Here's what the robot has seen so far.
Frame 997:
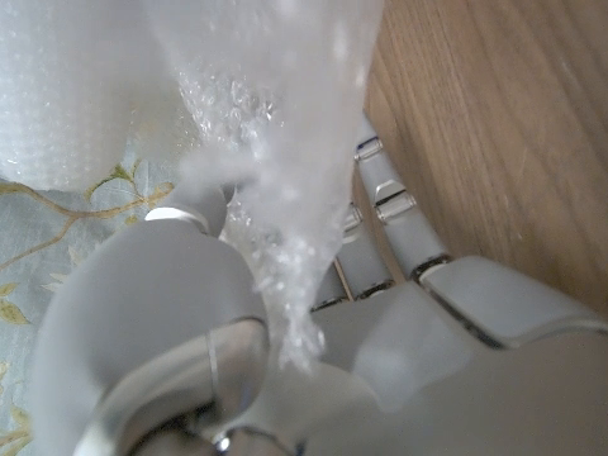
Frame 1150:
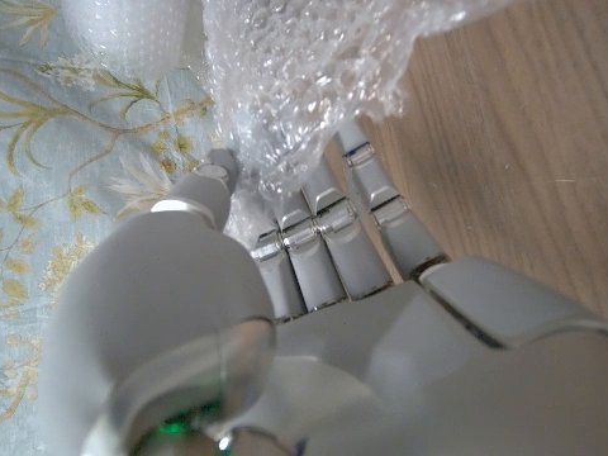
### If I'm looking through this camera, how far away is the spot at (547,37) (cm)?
About 15.8 centimetres.

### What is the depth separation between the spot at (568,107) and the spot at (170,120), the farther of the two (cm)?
About 37.1 centimetres.

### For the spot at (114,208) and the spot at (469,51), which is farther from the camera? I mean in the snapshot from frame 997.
The spot at (114,208).

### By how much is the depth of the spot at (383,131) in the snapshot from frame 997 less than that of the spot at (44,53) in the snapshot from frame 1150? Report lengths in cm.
27.3 centimetres.

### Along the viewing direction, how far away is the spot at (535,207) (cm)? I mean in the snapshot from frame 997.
About 12.1 centimetres.

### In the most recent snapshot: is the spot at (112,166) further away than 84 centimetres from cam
No.

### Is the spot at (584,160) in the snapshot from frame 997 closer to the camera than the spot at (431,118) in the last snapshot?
Yes.

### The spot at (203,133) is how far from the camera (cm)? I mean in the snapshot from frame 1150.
About 53.9 centimetres.

